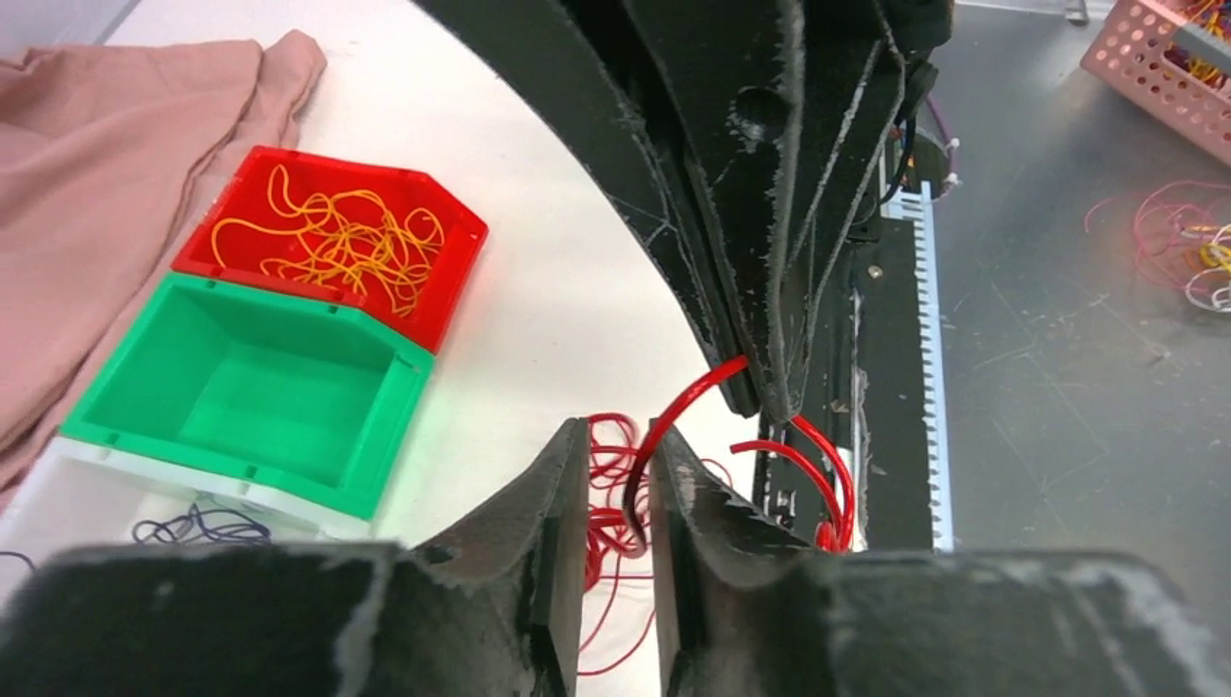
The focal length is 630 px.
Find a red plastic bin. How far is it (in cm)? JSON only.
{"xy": [327, 174], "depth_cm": 47.4}
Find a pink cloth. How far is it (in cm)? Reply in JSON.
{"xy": [134, 124], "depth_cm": 55.0}
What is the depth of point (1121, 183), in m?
0.563
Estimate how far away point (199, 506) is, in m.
0.415
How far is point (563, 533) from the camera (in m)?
0.085
